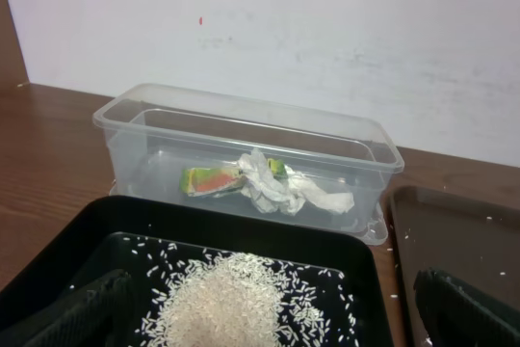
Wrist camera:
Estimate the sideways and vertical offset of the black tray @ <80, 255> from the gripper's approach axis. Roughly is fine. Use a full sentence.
To center the black tray @ <80, 255> on the tool axis, the gripper moves 174mm to the left and 117mm down.
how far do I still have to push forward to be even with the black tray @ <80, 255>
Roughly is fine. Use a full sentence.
The black tray @ <80, 255> lies ahead of the gripper tips, along the gripper axis, by 147mm.
